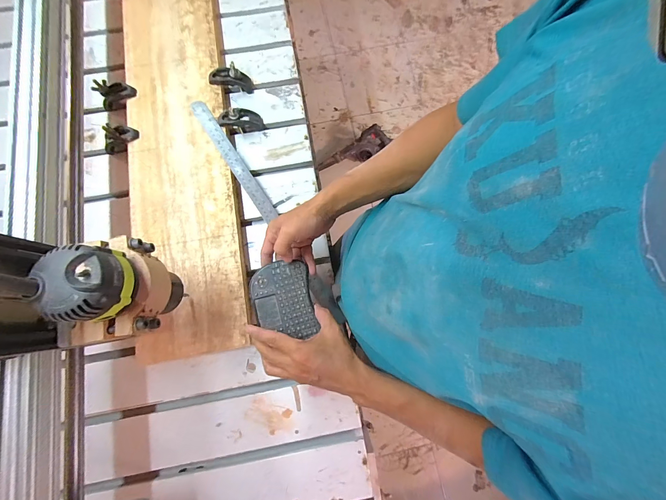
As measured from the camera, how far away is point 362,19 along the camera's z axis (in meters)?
1.580

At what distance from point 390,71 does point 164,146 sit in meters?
1.387

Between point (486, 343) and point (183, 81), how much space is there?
711 mm

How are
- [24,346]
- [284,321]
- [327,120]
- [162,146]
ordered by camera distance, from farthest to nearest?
[327,120] → [162,146] → [284,321] → [24,346]

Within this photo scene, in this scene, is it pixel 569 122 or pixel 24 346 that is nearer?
pixel 569 122

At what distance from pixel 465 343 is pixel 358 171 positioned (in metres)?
0.277

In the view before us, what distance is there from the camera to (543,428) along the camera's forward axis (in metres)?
0.170

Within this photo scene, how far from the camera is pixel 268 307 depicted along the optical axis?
44.2 centimetres

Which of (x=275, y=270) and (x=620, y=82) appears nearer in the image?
(x=620, y=82)

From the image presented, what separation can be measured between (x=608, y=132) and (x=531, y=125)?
1.61 inches

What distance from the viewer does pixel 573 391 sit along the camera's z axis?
0.150m

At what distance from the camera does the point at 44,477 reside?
1.098 feet

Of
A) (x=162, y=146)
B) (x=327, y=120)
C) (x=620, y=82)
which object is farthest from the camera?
(x=327, y=120)

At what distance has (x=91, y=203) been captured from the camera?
0.577 m

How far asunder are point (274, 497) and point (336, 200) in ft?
1.614

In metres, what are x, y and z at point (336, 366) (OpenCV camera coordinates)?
(0.005, 0.155, 0.382)

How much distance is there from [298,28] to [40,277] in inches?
69.18

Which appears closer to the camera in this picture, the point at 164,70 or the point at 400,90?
the point at 164,70

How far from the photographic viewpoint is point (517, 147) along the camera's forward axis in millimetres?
178

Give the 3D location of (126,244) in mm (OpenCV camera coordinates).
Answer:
(-246, -7, 342)

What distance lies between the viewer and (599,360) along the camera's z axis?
0.460 ft

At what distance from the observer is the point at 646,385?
125 mm

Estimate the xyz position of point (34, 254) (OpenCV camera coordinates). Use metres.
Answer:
(-0.319, 0.004, 0.307)
